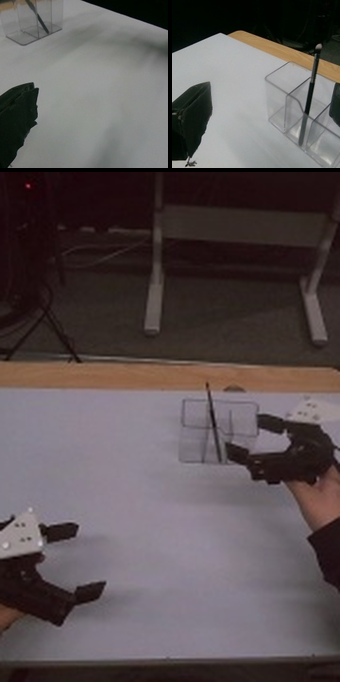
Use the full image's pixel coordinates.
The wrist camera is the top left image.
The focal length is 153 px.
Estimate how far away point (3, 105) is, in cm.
6.5
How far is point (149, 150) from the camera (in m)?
0.195
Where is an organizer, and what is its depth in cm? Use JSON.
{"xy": [31, 19], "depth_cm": 30.2}
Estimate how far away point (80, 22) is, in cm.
44.3
